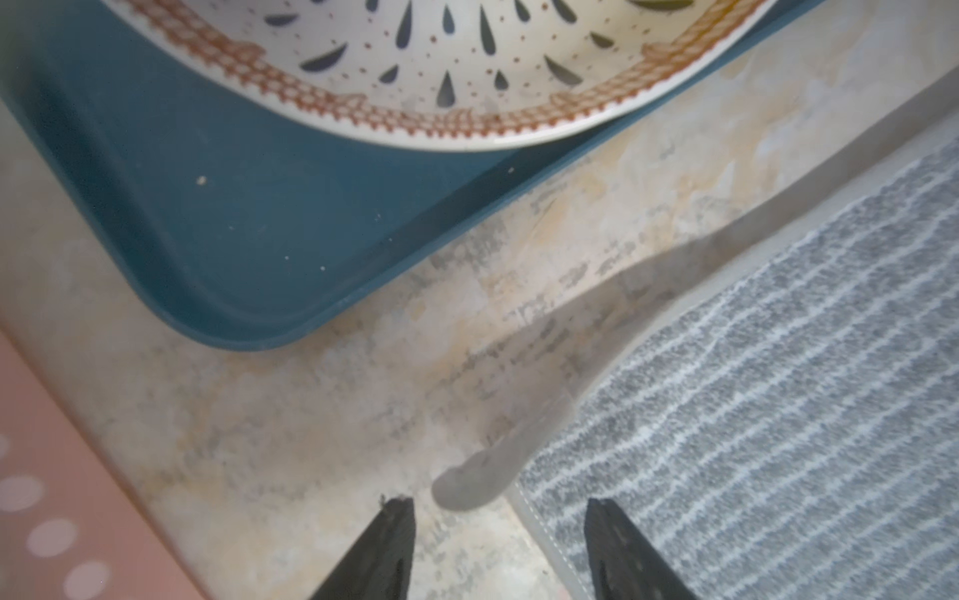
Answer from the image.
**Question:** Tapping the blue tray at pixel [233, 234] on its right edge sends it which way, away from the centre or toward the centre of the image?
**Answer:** Away from the centre

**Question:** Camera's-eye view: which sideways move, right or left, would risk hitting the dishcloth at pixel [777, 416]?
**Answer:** Right

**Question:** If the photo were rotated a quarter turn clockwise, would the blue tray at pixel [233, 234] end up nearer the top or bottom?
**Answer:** Top

